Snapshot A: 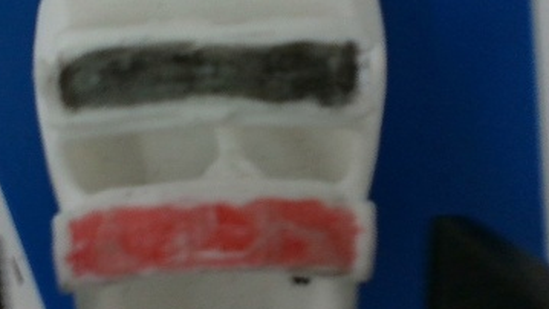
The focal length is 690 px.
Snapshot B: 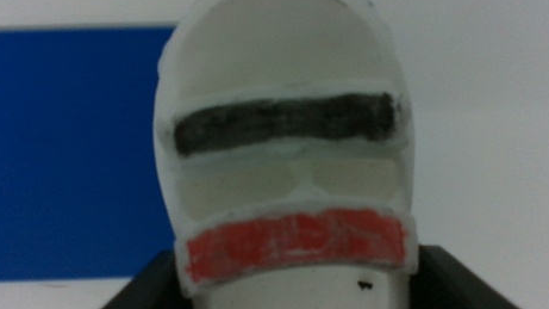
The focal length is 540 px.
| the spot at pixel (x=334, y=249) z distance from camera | 9.3cm |
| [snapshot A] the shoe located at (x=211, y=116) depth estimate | 9.7cm |
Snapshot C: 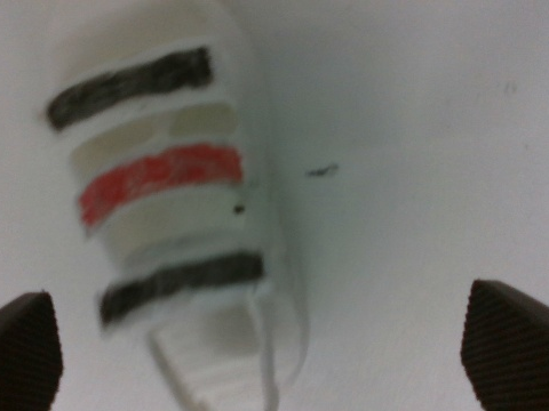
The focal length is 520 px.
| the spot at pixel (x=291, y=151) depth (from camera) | 15.9cm |
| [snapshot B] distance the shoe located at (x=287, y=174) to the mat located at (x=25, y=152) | 13.4cm |
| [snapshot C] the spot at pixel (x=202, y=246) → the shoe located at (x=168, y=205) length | 1.4cm |
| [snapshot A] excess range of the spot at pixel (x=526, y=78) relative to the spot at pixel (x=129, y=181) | 3.4cm |
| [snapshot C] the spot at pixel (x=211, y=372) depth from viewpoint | 15.3cm |
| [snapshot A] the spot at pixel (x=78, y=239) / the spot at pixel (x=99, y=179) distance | 1.0cm |
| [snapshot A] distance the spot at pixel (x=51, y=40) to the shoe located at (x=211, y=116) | 2.6cm |
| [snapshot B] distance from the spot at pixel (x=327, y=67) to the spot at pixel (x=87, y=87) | 12.0cm |
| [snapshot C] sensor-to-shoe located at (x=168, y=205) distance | 13.4cm |
